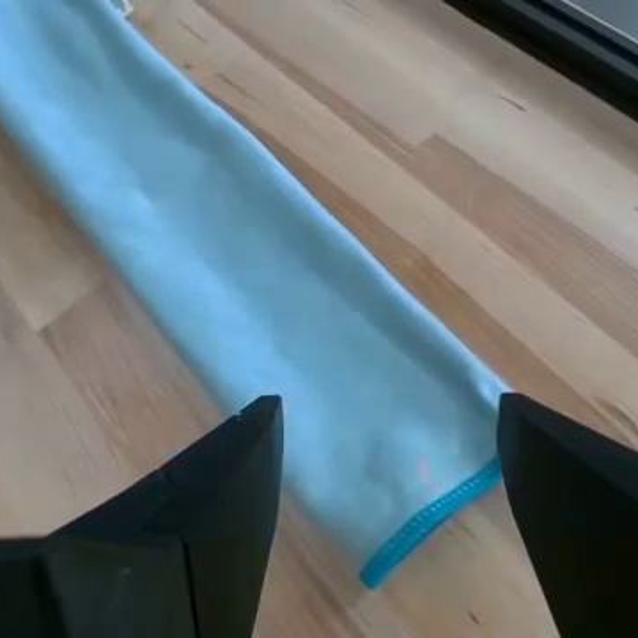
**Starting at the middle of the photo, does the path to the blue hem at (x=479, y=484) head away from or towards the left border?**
away from

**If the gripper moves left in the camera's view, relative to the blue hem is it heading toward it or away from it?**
away from it

